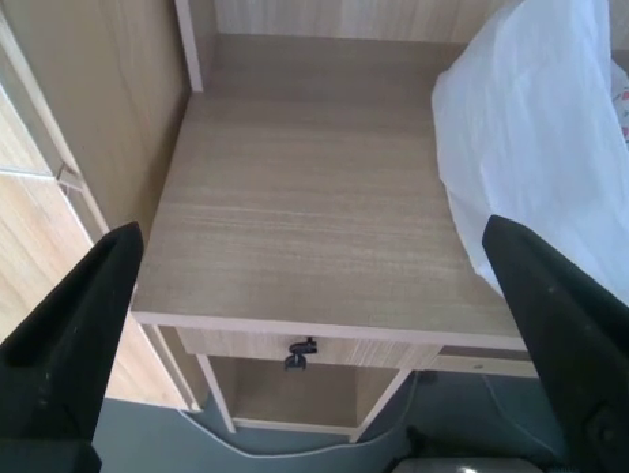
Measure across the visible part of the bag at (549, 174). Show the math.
Physical size ≈ 15.6 cm
Endpoints: (452, 211), (627, 146)
Size in the image = √((627 − 452)² + (211 − 146)²) = 187 px
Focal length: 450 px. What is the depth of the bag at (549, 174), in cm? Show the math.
Depth = focal length × physical size ÷ size in the image = 450 × 15.6 ÷ 187 = 37.5 cm
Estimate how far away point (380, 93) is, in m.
0.59
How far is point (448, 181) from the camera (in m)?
0.47
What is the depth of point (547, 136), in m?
0.36
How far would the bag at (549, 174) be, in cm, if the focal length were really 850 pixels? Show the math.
Depth = focal length × physical size ÷ size in the image = 850 × 15.6 ÷ 187 = 70.9 cm
